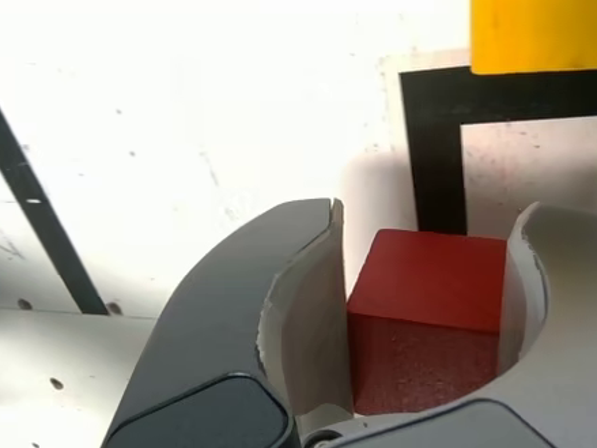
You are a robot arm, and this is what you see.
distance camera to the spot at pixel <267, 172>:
204 mm.
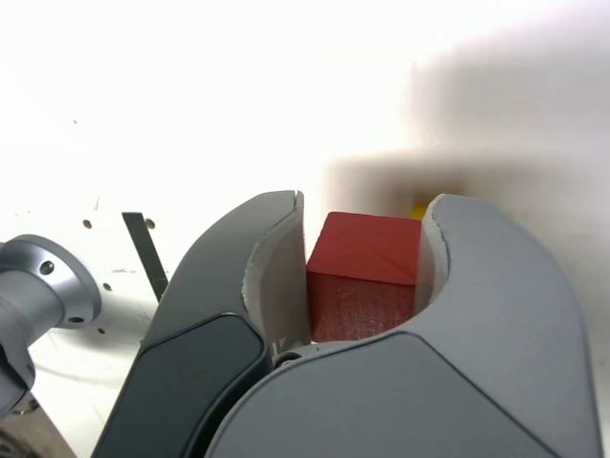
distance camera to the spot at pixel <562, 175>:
190 mm.
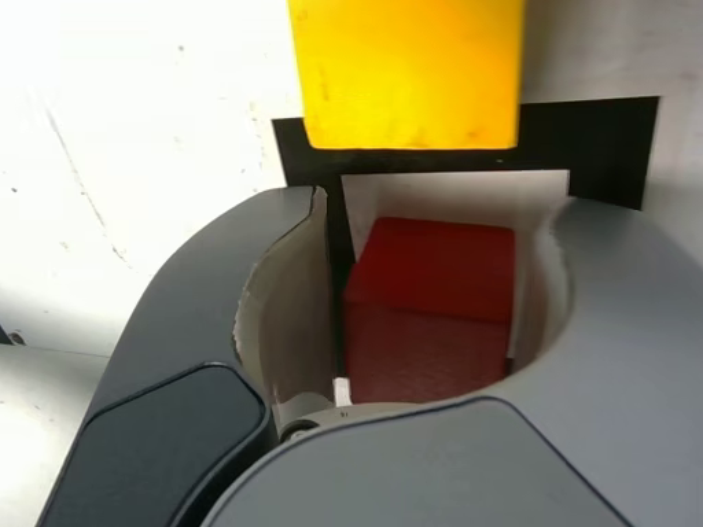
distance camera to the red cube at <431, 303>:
129 mm.
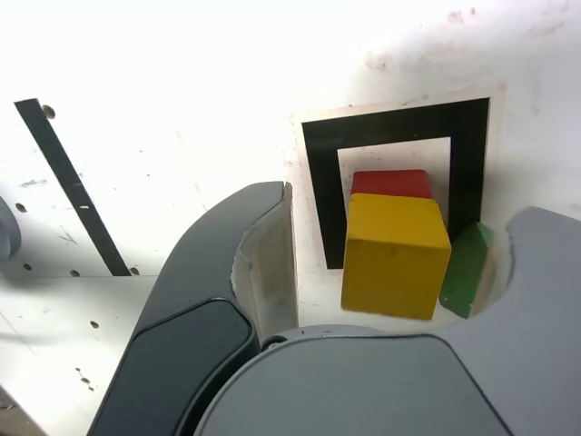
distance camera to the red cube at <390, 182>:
191 mm.
